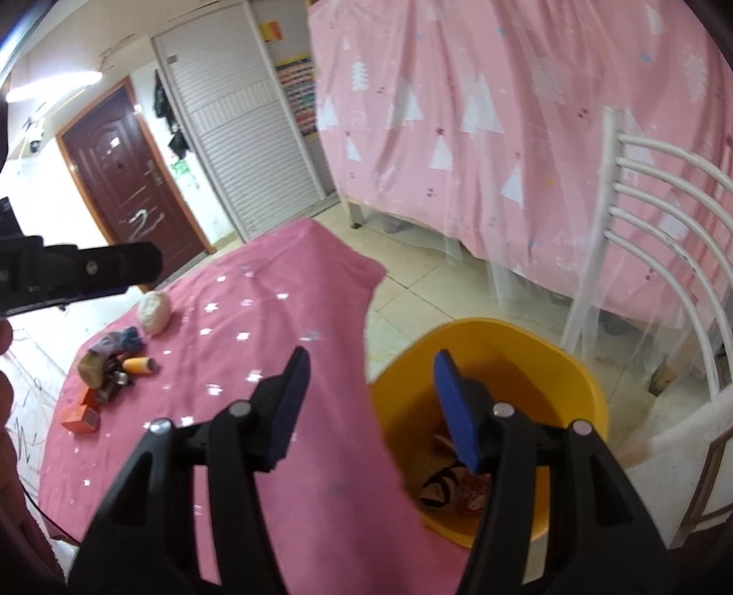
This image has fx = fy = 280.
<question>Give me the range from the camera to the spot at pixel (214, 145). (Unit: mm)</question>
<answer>roughly 1580 mm</answer>
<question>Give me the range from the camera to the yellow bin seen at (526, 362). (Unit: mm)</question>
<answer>roughly 281 mm</answer>
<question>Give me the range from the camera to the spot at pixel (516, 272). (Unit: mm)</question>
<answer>roughly 905 mm</answer>
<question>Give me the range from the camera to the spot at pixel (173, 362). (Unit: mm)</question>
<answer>roughly 216 mm</answer>
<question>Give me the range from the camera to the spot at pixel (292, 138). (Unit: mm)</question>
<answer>roughly 1892 mm</answer>
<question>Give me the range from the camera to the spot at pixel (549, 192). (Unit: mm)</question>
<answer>roughly 691 mm</answer>
